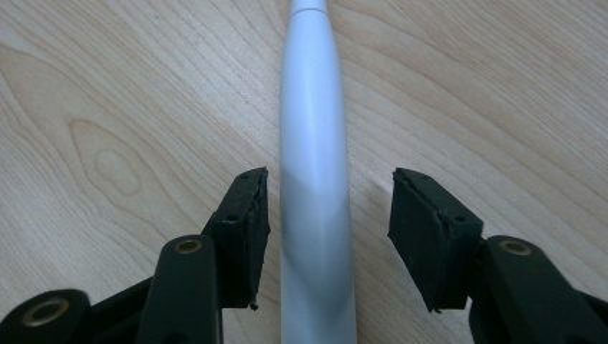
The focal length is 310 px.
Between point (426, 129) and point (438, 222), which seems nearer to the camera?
point (438, 222)

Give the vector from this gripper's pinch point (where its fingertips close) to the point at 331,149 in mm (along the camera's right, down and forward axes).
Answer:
(1, -16, -1)

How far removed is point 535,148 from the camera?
0.406 feet

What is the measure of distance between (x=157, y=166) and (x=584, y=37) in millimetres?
187

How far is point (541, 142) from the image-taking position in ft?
0.407

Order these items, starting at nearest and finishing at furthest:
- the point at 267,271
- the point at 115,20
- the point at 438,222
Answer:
the point at 438,222
the point at 267,271
the point at 115,20

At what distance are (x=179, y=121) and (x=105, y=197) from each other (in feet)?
0.144

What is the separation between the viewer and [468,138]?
12.5cm

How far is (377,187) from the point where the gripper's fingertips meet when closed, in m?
0.024

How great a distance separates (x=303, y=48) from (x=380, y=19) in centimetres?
4.2

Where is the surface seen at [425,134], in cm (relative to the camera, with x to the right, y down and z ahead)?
(5.0, -1.6, 12.6)

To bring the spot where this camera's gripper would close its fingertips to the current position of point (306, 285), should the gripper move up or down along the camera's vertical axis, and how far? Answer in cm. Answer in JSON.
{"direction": "down", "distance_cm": 2.4}

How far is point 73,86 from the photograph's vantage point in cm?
13.7

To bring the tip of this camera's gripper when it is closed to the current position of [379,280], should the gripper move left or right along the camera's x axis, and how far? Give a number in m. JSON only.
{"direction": "right", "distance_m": 0.020}

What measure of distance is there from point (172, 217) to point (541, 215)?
14.5 centimetres

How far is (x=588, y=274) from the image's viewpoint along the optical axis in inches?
4.55

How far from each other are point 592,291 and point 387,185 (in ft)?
0.274

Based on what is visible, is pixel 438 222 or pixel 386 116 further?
pixel 386 116

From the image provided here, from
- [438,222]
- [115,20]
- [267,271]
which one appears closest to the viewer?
[438,222]

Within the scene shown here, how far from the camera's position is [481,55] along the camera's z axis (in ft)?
0.429

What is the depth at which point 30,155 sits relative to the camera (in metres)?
0.132

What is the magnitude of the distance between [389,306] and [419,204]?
5.5 cm

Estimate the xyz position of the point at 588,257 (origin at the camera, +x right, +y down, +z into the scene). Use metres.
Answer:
(0.108, 0.032, 0.116)

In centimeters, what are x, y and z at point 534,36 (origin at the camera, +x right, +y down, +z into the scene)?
(9.8, -5.8, 13.1)

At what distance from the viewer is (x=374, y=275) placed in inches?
4.67

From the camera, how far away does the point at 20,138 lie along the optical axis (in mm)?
134
